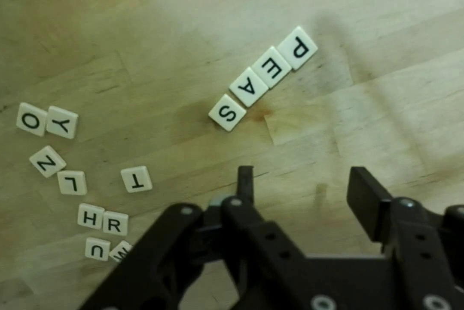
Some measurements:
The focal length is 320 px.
A grasp on the tile near (227, 113) requires a jaw opening of about two centimetres.
